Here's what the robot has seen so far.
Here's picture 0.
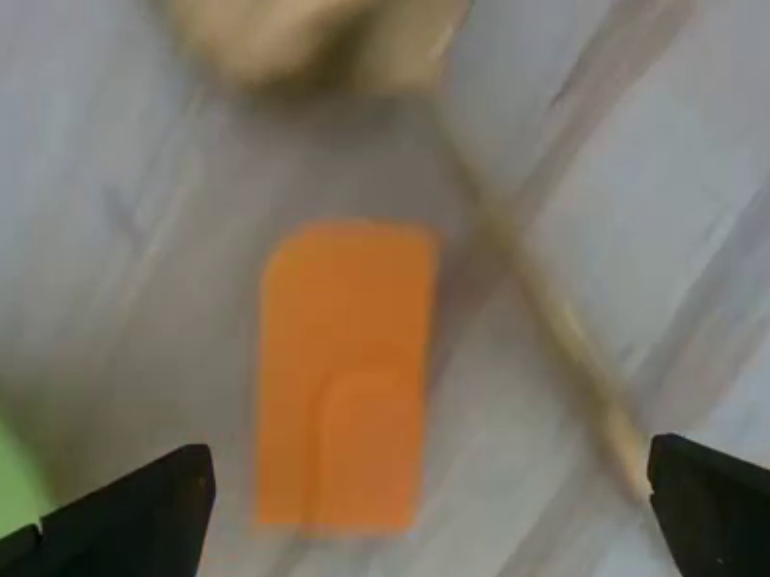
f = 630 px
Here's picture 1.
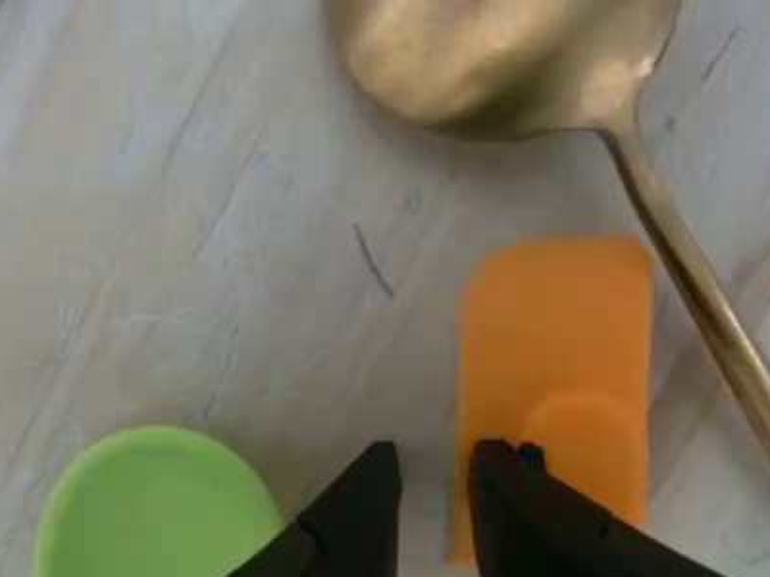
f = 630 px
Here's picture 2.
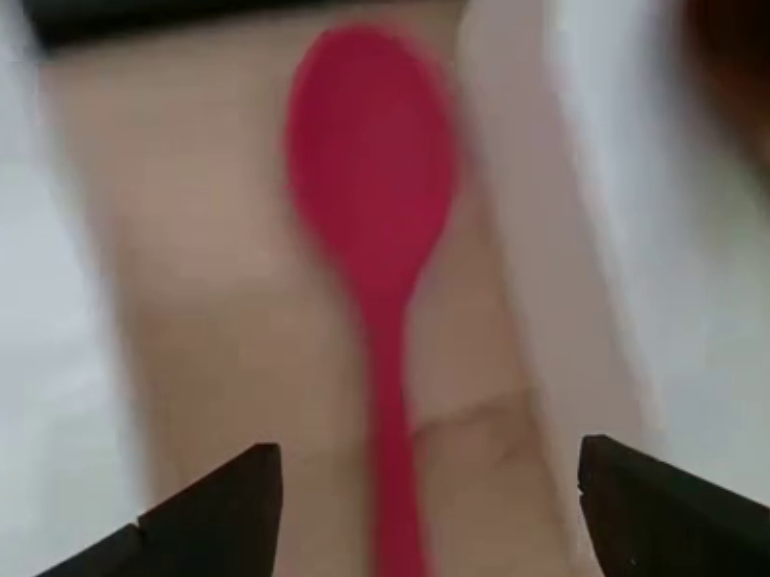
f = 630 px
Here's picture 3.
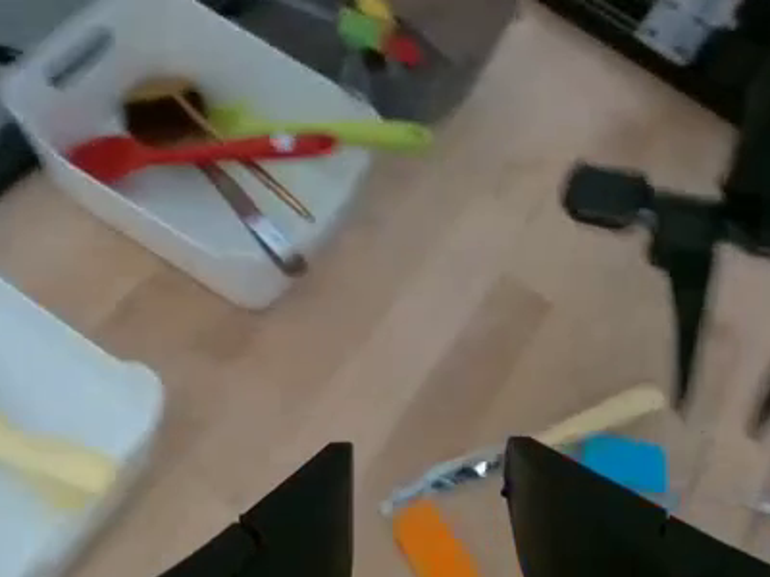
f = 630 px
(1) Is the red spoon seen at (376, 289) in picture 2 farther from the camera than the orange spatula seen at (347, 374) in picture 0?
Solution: yes
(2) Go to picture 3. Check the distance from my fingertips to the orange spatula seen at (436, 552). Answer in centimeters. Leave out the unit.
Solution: 27.5
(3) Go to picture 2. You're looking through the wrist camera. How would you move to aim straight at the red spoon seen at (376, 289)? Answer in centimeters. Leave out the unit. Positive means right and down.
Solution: -0.8, -1.6
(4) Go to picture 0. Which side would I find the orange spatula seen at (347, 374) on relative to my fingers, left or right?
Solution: left
